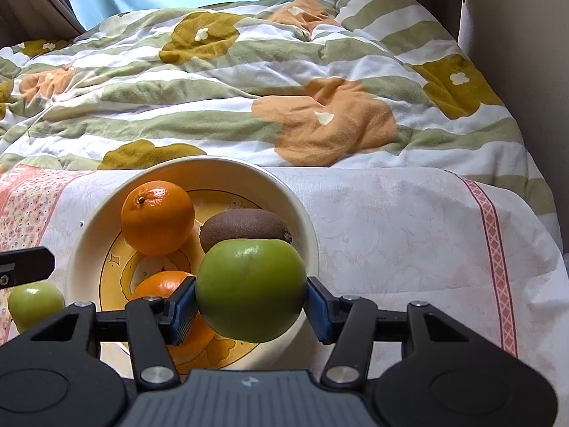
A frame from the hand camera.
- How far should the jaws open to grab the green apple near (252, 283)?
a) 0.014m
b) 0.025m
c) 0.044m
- c
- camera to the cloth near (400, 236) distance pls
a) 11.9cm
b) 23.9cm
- b
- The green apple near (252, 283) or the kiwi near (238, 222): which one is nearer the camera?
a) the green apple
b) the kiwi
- a
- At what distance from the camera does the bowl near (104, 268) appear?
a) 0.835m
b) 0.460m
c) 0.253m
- c
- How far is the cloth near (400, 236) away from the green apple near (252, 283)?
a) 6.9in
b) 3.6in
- a
